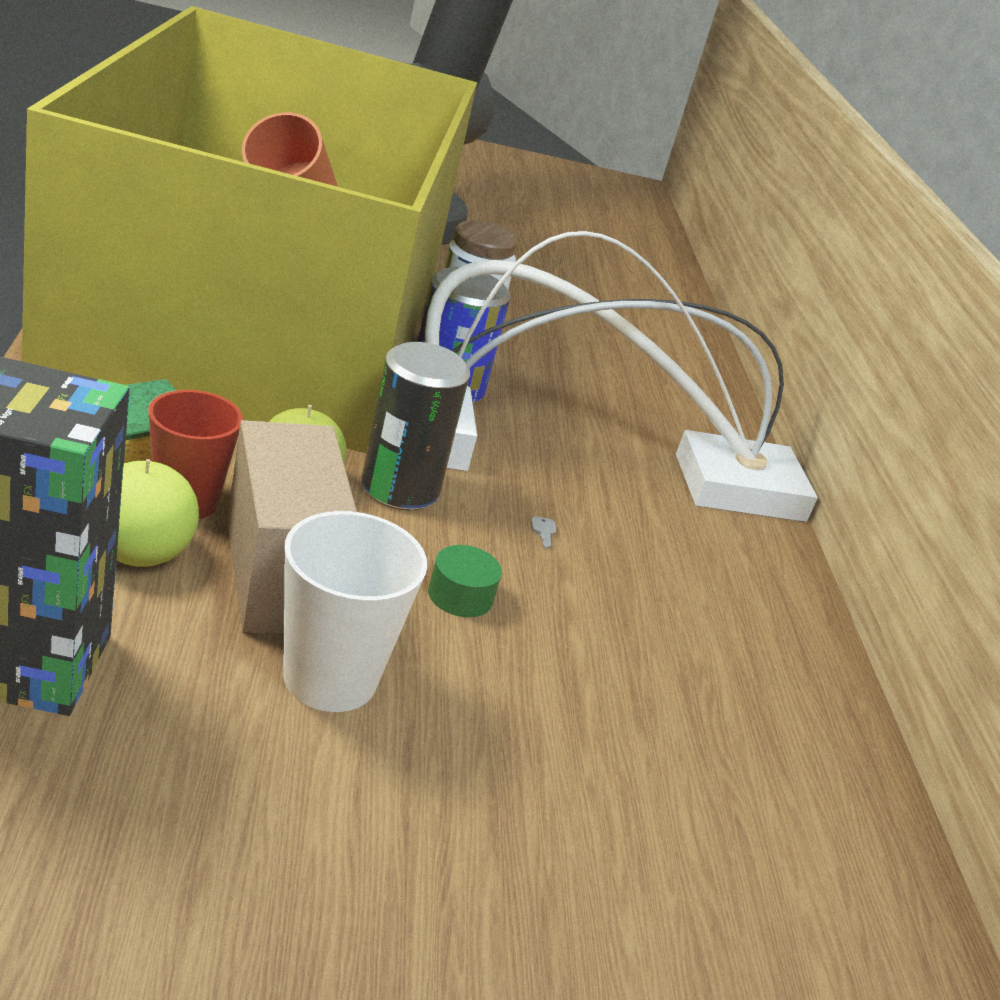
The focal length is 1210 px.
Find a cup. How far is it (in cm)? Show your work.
Position in the image: (195, 452)
Opposite edges: (150, 439), (229, 463)
Size in pixels = √((229 - 150)² + (463 - 439)²) = 83 px
Real size ≈ 5.7 cm
Depth = focal length × real size / size in pixels = 1210 × 5.7 / 83 = 83.1 cm
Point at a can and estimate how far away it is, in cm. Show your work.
Position in the image: (414, 425)
Opposite edges: (392, 507), (433, 344)
Size in pixels = √((433 - 392)² + (507 - 344)²) = 168 px
Real size ≈ 13.3 cm
Depth = focal length × real size / size in pixels = 1210 × 13.3 / 168 = 95.8 cm
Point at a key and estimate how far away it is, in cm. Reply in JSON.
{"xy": [544, 530], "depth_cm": 99.4}
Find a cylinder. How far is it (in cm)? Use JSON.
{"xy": [464, 581], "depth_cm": 87.1}
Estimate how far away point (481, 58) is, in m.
1.35
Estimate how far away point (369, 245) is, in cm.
93.3
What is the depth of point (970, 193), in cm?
329.6
